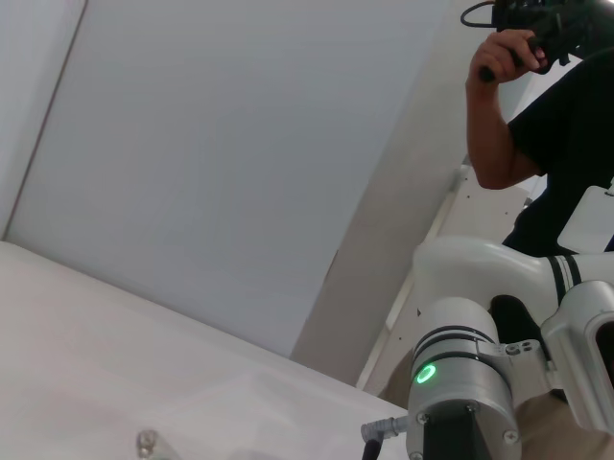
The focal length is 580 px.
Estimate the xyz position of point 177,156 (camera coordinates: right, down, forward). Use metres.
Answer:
(-0.151, -0.093, 0.717)

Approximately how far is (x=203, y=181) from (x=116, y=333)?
0.700 feet

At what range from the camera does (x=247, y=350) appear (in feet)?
2.385

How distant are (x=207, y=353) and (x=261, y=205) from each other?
0.194 meters

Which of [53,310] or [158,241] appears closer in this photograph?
[53,310]

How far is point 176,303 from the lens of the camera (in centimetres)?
75.8

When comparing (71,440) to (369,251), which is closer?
(71,440)

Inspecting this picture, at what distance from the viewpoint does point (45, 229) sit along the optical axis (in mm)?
737

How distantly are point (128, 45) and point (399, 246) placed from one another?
33.08 inches

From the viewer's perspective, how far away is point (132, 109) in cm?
70.2

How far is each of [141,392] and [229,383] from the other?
114 mm

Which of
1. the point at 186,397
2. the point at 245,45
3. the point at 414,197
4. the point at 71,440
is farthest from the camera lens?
the point at 414,197

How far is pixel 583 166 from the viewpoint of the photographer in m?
0.767

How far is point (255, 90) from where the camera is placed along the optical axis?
70.3 centimetres

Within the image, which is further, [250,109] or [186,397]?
[250,109]

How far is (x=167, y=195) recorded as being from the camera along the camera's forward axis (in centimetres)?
72.9

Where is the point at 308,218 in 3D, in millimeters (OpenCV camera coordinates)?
(10, -17, 742)

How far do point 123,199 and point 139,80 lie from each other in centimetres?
14.7

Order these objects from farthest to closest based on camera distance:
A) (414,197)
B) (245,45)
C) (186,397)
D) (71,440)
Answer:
1. (414,197)
2. (245,45)
3. (186,397)
4. (71,440)

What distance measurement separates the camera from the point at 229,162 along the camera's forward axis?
0.722 m

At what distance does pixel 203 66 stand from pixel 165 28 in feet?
0.195

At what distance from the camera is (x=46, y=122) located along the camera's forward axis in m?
0.699

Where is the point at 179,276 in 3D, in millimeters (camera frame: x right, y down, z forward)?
(-156, 57, 759)
